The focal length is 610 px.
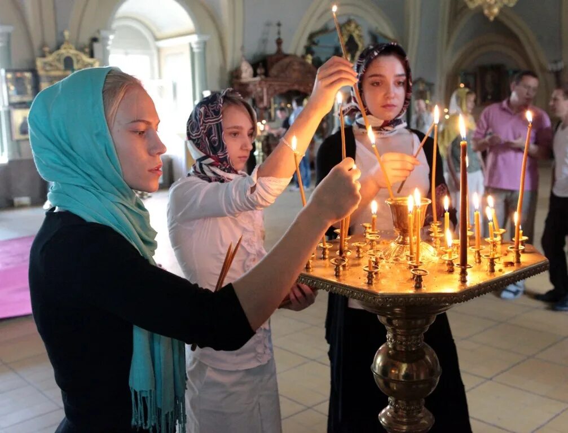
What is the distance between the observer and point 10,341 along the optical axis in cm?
461

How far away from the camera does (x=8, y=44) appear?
1156 cm

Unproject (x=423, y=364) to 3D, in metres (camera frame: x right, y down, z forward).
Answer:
(0.42, 0.45, 1.84)

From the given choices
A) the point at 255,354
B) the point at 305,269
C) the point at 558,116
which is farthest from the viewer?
the point at 558,116

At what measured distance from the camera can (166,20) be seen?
578 inches

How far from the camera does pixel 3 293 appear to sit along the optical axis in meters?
5.82

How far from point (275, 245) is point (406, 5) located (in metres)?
17.6

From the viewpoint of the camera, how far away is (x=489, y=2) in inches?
369

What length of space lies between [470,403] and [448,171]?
3.20 meters

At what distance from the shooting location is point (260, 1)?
14.2 meters

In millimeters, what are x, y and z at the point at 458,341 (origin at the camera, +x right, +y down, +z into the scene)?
(1228, 882, 4289)

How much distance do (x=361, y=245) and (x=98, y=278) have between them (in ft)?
2.94

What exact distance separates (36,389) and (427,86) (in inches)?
652

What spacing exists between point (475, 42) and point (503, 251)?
65.0 feet

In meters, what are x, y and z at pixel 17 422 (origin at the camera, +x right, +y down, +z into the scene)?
(-1.45, 1.12, 3.31)

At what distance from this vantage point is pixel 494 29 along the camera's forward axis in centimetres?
2017

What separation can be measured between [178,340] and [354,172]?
61 centimetres

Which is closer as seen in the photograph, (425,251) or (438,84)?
(425,251)

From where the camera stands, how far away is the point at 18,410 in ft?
11.3

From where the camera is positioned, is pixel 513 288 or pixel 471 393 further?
pixel 513 288

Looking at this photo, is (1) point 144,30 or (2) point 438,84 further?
(2) point 438,84

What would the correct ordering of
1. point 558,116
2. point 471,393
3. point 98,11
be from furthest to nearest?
point 98,11
point 558,116
point 471,393

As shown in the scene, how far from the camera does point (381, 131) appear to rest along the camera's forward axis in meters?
2.46
